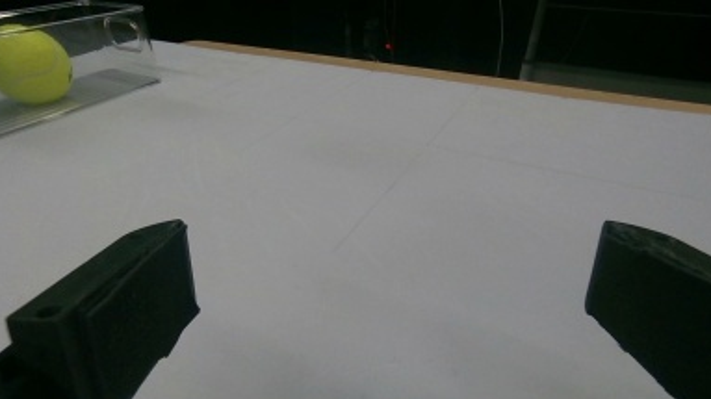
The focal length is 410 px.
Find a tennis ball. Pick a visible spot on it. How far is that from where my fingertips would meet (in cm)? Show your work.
Where the fingertips would meet: at (387, 246), depth ≈ 11.2 cm
Tennis ball: at (21, 56), depth ≈ 31.7 cm
Ahead = object depth − fingertip depth = 31.7 − 11.2 = 20.5 cm
Right of the fingertips ≈ -27.3 cm
Down from the fingertips ≈ -13.8 cm
Total distance = √(ahead² + right² + down²) = √(20.5² + (-27.3)² + (-13.8)²) = 36.8 cm
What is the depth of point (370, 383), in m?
0.146
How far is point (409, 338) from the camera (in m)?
0.161
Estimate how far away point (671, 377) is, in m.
0.070
